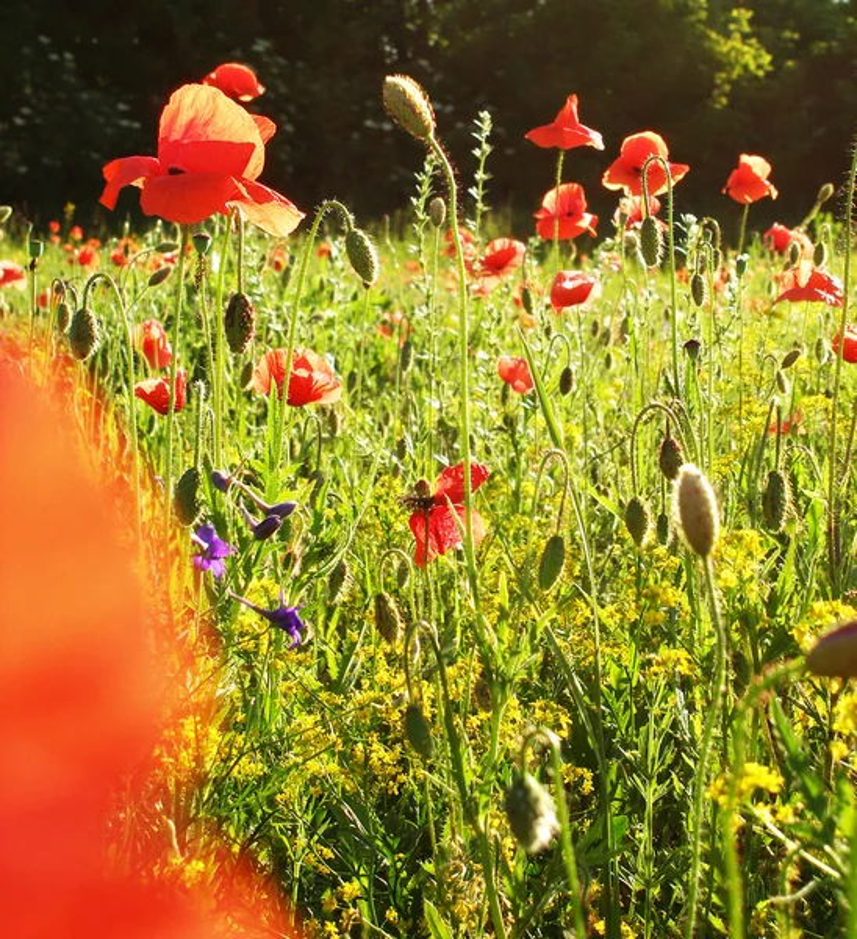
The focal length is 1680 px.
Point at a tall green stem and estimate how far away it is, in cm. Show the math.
Location: (837, 388)
Edge pixels: (834, 595), (856, 147)
Apparent size = sqrt((856 - 834)**2 + (595 - 147)**2) = 449 px
True size ~ 17.7 cm
Depth = focal length * true size / apparent size = 1680 * 17.7 / 449 = 66.2 cm
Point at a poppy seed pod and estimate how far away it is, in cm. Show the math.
Location: (696, 510)
Edge pixels: (687, 464), (704, 556)
Apparent size = sqrt((704 - 687)**2 + (556 - 464)**2) = 94 px
True size ~ 2.5 cm
Depth = focal length * true size / apparent size = 1680 * 2.5 / 94 = 44.7 cm
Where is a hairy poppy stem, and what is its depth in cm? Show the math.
Location: (171, 379)
Edge pixels: (164, 542), (183, 226)
Apparent size = sqrt((183 - 164)**2 + (542 - 226)**2) = 317 px
True size ~ 11.5 cm
Depth = focal length * true size / apparent size = 1680 * 11.5 / 317 = 60.9 cm
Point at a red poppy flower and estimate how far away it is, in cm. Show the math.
Location: (205, 165)
Edge pixels: (108, 163), (302, 213)
Apparent size = sqrt((302 - 108)**2 + (213 - 163)**2) = 200 px
True size ~ 7.3 cm
Depth = focal length * true size / apparent size = 1680 * 7.3 / 200 = 61.3 cm
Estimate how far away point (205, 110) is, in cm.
61.1
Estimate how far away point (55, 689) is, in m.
0.361
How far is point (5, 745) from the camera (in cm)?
34.8
